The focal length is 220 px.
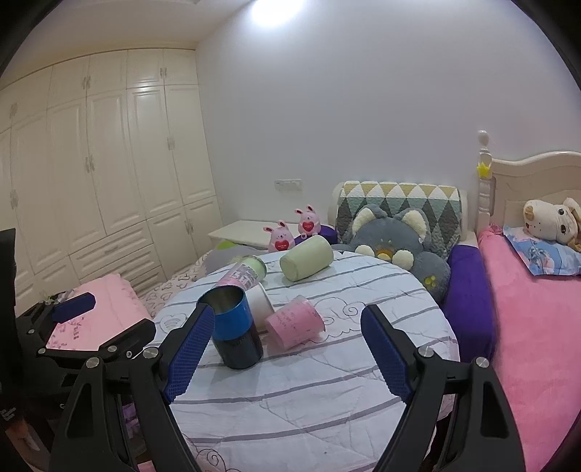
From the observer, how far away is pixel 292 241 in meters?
0.928

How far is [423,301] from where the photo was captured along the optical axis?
0.335m

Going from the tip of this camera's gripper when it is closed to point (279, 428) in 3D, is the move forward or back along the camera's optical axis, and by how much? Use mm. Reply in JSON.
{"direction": "forward", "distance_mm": 56}

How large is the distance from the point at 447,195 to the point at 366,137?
0.550 m

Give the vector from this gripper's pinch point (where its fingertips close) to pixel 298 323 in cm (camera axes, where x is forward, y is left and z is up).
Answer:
(16.2, -1.5, -6.4)

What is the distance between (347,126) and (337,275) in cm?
103.3

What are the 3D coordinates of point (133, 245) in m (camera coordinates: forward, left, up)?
(1.570, 1.292, 0.027)

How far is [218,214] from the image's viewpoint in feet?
7.287

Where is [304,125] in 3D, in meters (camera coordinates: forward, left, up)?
(1.290, -0.118, 0.801)

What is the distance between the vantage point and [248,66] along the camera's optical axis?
132.6 cm

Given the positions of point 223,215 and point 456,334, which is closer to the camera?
point 456,334

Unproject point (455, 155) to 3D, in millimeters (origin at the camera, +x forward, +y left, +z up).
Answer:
(809, -849, 469)

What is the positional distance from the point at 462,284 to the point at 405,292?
14.76 inches

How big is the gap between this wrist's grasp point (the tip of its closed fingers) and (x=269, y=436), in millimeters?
171

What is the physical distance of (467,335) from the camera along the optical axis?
39.3 cm

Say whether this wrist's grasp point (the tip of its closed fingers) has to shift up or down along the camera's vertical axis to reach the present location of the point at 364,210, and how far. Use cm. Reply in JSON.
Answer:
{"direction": "up", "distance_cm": 21.7}

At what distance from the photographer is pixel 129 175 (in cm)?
146.1

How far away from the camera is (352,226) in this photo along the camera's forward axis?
3.451 ft

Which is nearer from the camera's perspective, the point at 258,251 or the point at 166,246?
the point at 258,251

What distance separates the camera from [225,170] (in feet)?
6.355

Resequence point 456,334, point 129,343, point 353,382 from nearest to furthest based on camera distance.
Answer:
point 129,343 → point 353,382 → point 456,334

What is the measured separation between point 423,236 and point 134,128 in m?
2.206

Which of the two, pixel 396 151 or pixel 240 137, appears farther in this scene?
pixel 240 137

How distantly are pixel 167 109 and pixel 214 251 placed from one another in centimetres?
146.5

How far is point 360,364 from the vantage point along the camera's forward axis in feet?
0.829

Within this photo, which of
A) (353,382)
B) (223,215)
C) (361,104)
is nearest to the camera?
(353,382)

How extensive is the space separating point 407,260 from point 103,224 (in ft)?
6.672
